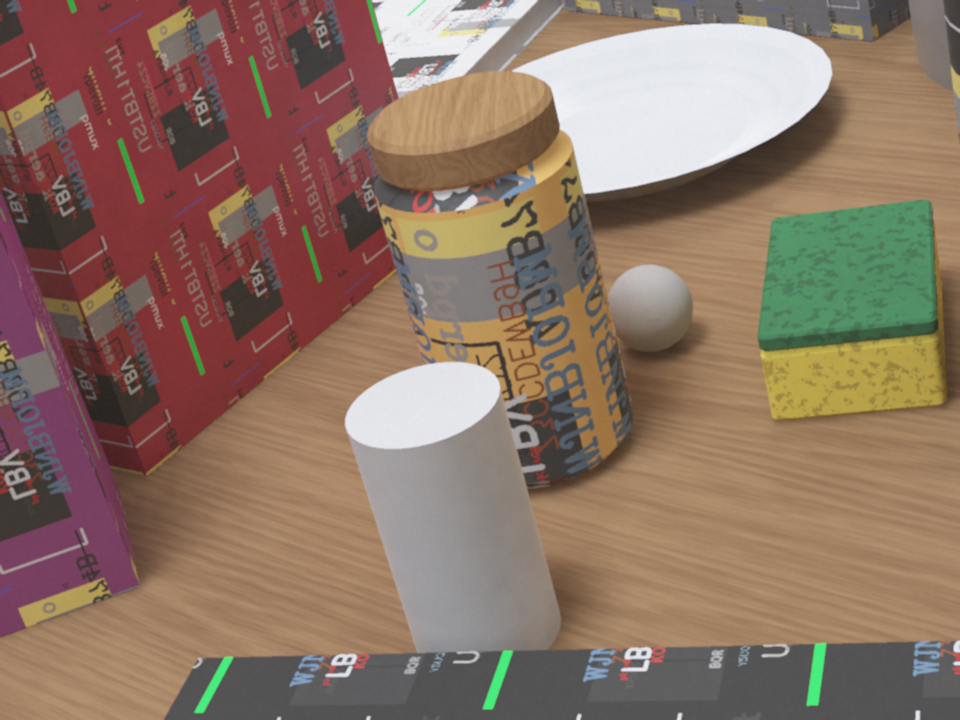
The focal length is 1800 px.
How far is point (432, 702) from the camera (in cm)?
48.5
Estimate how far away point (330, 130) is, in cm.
71.8
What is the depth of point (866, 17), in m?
0.855
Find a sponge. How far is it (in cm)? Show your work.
Location: (853, 312)
Edges: (759, 318), (941, 301)
Apparent size = sqrt((941 - 759)^2 + (318 - 301)^2) = 183 px
Actual size ≈ 5.8 cm
Distance from the camera = focal length * actual size / apparent size = 1800 * 5.8 / 183 = 57.0 cm
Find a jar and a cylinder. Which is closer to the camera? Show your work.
Jar: at (504, 261), depth ≈ 54.6 cm
Cylinder: at (454, 510), depth ≈ 48.4 cm
Depths: 48.4 < 54.6
Closer: cylinder
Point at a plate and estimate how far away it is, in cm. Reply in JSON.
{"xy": [677, 101], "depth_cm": 84.2}
